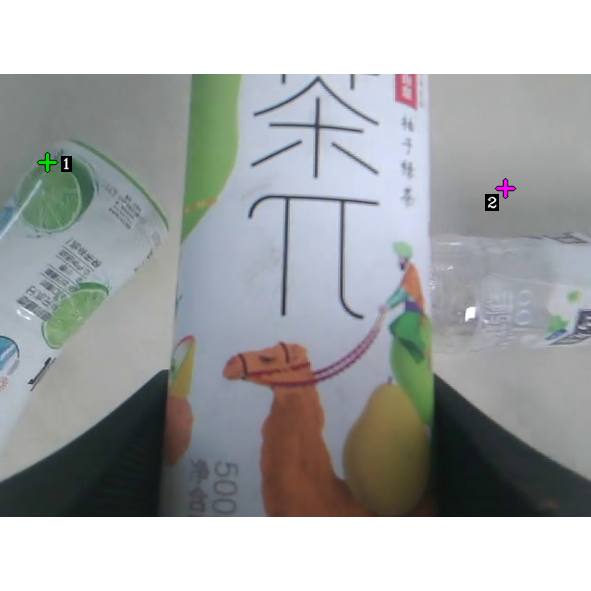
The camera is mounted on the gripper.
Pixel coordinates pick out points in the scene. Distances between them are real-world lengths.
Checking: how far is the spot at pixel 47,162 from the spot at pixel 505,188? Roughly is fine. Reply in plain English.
Roughly 29 cm in a straight line.
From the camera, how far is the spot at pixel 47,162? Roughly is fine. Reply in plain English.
The camera is 22 cm from the spot at pixel 47,162.
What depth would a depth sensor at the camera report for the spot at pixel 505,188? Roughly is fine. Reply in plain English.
That's 32 cm.
